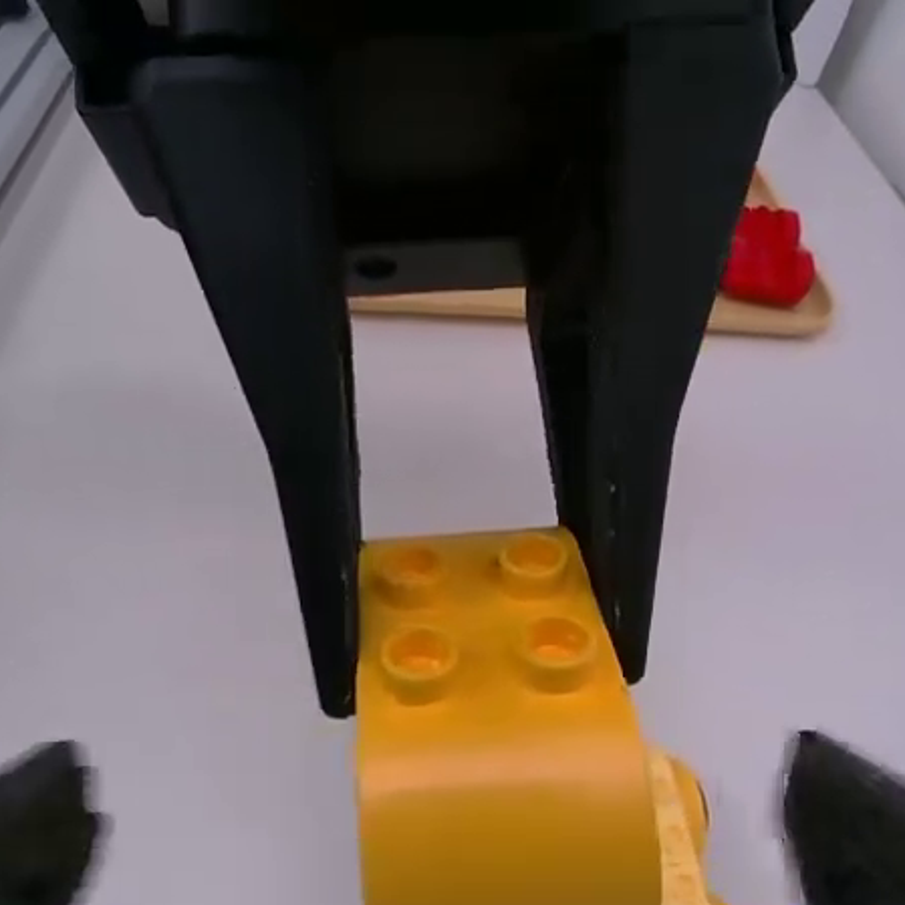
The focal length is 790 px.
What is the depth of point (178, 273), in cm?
49.2
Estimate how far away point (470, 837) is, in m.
0.082
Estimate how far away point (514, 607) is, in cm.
10.4
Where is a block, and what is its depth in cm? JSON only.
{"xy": [508, 809], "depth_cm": 8.3}
